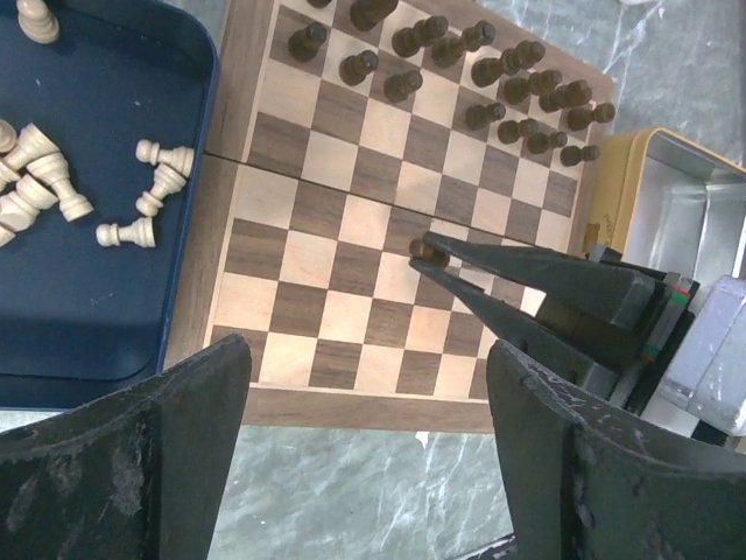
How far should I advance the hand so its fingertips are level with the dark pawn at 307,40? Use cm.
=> 17.9 cm
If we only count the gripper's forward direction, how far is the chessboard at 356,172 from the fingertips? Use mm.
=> 161 mm
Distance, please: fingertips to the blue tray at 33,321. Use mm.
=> 203 mm
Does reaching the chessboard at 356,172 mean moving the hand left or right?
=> left
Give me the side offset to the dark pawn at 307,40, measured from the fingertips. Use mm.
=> left by 37 mm
